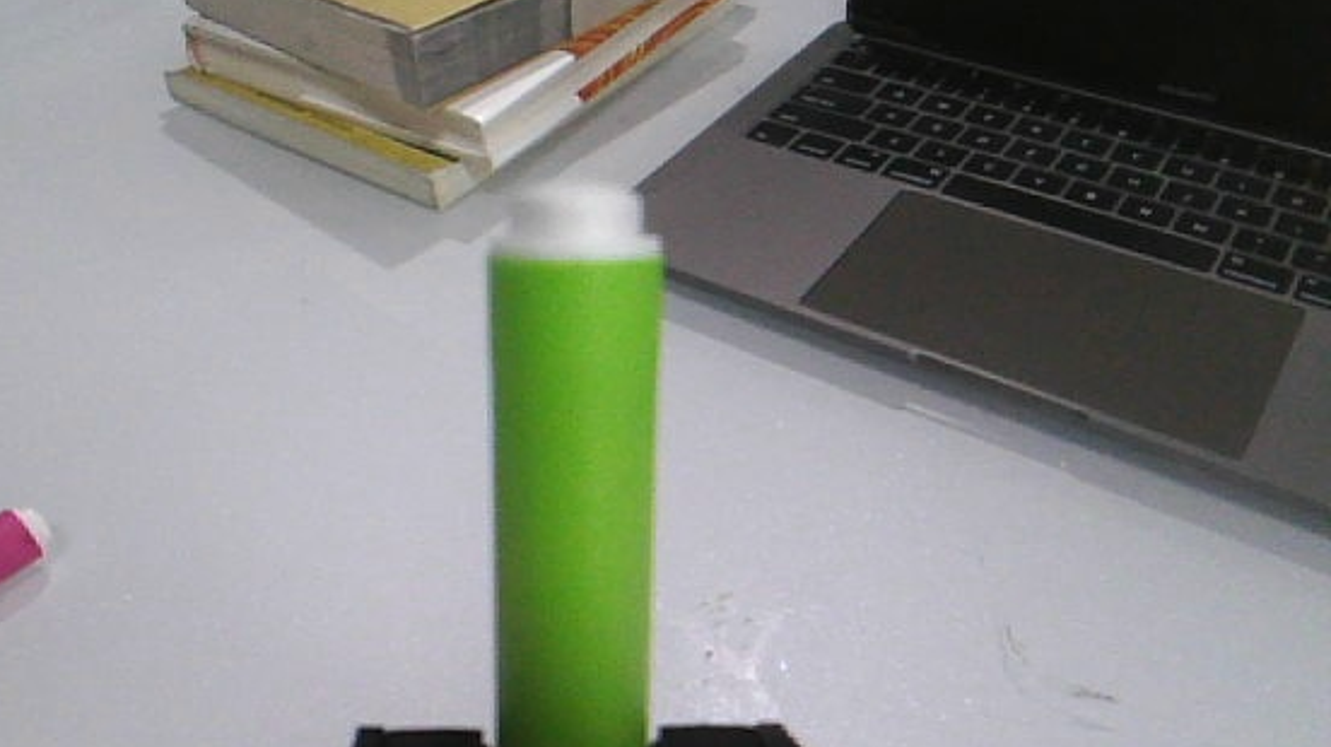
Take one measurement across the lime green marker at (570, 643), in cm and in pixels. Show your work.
Real size ≈ 1.3 cm
Edge pixels: (497, 643), (647, 643)
Apparent size = 647 − 497 = 150 px
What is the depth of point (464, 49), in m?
0.42
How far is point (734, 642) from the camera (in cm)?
30.4
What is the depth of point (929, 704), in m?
0.29
